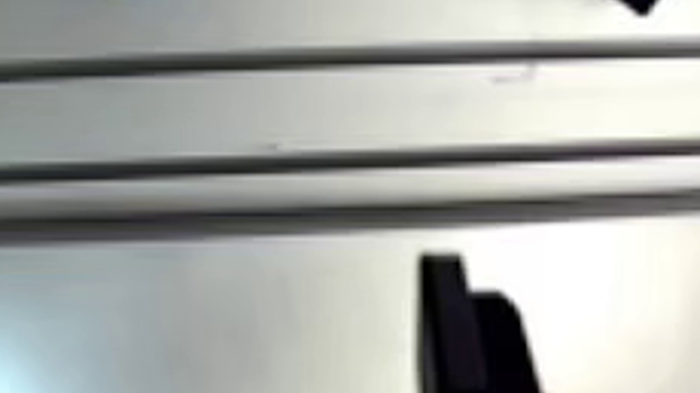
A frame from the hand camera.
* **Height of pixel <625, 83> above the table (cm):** 0.0
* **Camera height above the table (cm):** 51.0
